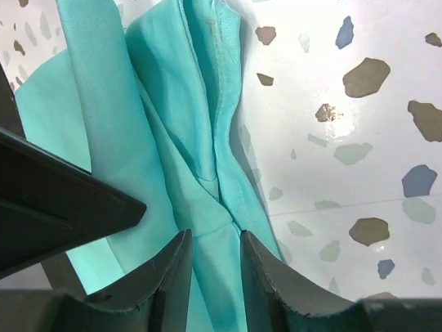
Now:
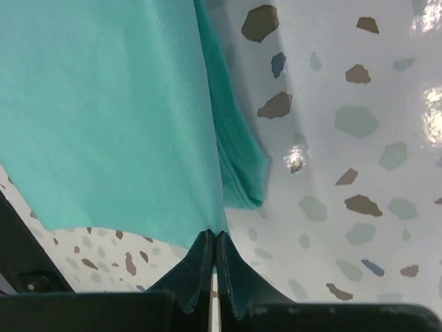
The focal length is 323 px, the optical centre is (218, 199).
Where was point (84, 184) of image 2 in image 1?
hidden
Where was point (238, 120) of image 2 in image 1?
hidden
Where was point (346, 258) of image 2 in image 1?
out of view
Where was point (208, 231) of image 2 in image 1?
on the gripper
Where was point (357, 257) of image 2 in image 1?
out of view
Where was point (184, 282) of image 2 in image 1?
on the gripper
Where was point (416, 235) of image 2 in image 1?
out of view
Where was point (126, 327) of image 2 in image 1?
on the gripper
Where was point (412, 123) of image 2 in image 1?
out of view
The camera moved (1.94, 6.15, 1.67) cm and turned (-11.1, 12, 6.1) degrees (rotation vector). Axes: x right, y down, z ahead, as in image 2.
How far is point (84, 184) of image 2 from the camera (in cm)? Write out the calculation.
Same point in image 1: hidden, so can't triangulate
Estimated depth ≈ 25.8 cm
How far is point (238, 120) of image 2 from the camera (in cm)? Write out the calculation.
Same point in image 1: hidden, so can't triangulate
Estimated depth ≈ 17.8 cm
